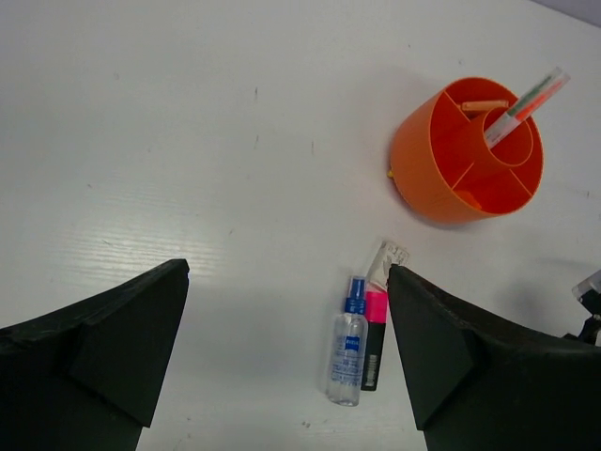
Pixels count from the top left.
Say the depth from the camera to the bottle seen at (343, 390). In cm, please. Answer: 36.7 cm
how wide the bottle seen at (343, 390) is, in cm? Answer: 3.1 cm
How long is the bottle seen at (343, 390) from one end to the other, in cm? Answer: 12.8 cm
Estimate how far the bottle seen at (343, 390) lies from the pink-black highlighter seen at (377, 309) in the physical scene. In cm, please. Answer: 9.1 cm
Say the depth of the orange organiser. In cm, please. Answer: 37.6 cm
